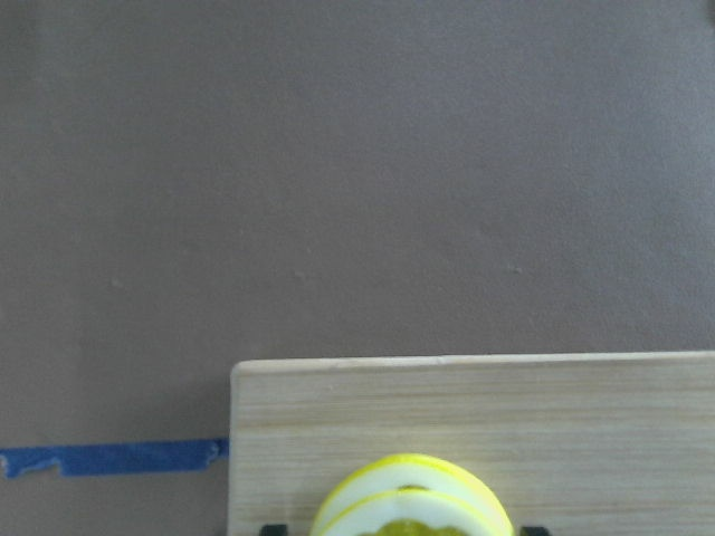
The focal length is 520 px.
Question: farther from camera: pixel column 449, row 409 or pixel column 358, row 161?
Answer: Pixel column 358, row 161.

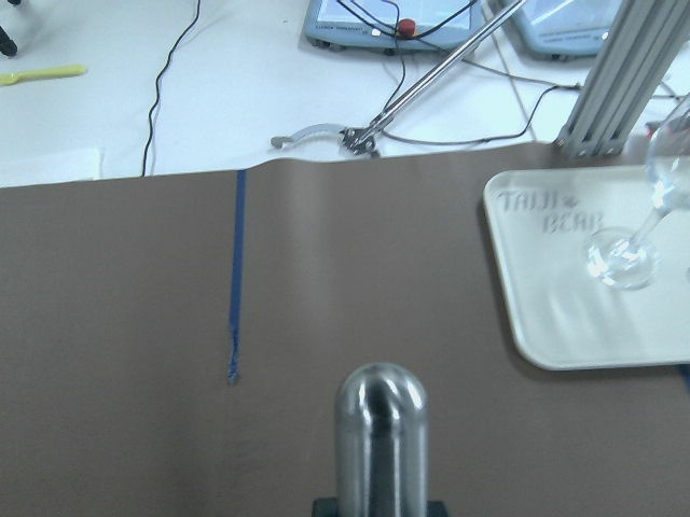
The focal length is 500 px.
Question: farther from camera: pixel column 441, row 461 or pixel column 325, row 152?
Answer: Pixel column 325, row 152.

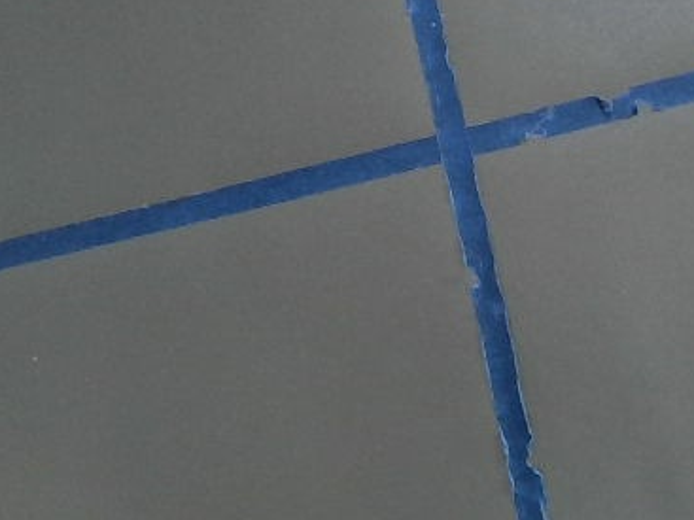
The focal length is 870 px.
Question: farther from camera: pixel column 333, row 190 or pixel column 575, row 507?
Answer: Pixel column 333, row 190.

